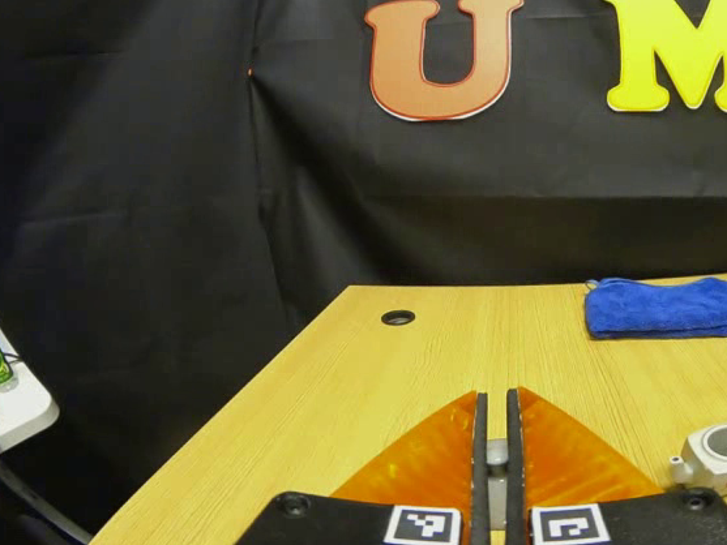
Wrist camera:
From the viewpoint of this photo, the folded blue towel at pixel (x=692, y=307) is 42.6 centimeters away.
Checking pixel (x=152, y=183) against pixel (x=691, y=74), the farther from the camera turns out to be pixel (x=152, y=183).
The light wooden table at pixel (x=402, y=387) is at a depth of 44.4 centimeters.
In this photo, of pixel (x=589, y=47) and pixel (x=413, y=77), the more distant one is pixel (x=413, y=77).
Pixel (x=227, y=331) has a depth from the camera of 81.9 centimeters.
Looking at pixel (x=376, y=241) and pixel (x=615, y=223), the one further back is pixel (x=376, y=241).
